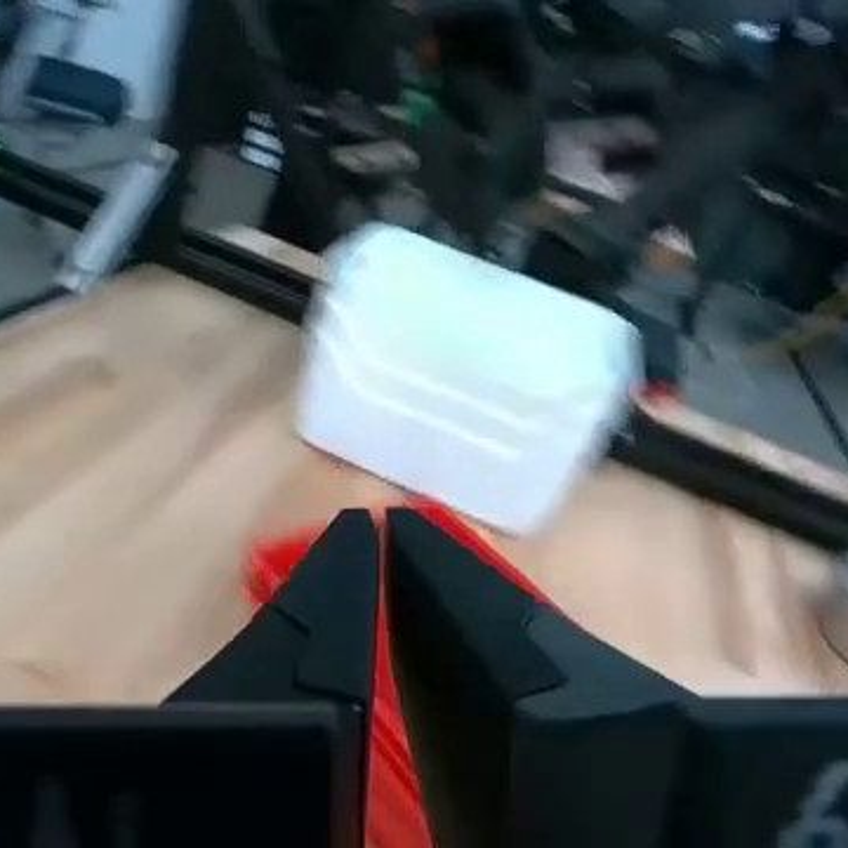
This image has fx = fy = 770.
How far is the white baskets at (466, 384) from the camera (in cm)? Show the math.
Actual size ~ 19.5 cm
Opposite edges: (305, 322), (608, 440)
Apparent size = sqrt((608 - 305)**2 + (440 - 322)**2) = 325 px
Distance = focal length * actual size / apparent size = 770 * 19.5 / 325 = 46.2 cm
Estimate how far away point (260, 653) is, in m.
0.066
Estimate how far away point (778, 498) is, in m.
0.613
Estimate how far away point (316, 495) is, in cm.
46.8
